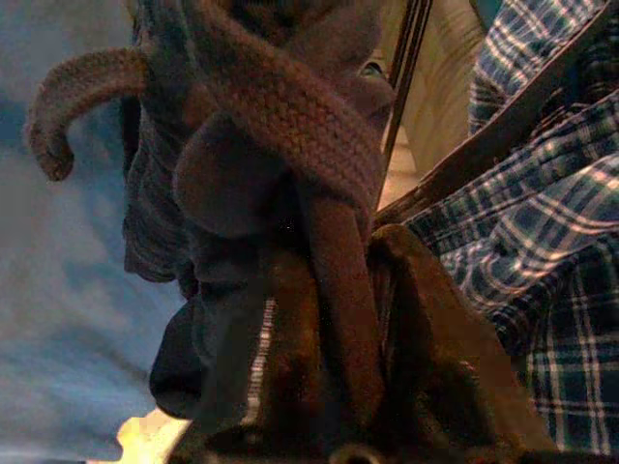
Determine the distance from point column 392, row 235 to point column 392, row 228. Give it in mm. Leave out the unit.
4
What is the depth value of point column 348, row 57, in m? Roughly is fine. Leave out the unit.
0.07
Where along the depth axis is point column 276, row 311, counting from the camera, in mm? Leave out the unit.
62
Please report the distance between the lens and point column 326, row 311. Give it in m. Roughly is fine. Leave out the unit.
0.07
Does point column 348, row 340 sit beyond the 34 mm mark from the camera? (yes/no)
yes
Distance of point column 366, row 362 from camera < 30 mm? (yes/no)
no
